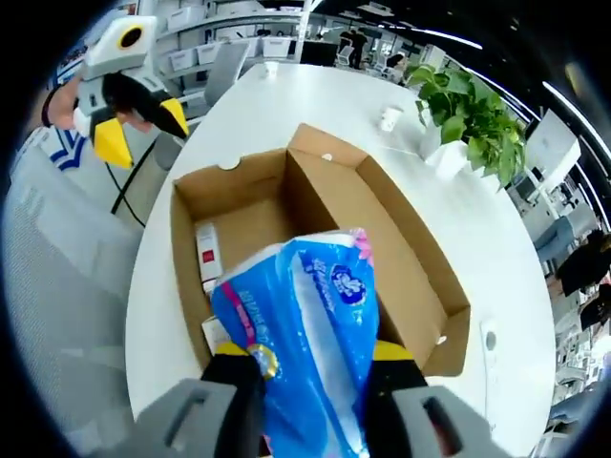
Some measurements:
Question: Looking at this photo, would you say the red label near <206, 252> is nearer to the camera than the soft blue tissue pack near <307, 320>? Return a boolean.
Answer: false

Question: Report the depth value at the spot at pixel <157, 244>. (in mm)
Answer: 234 mm

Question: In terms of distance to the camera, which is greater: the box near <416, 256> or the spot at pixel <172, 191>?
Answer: the box near <416, 256>

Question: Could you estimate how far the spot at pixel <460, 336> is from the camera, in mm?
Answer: 160 mm

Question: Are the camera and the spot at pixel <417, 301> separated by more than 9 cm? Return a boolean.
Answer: true

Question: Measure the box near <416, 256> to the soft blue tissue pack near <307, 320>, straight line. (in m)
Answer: 0.248 m

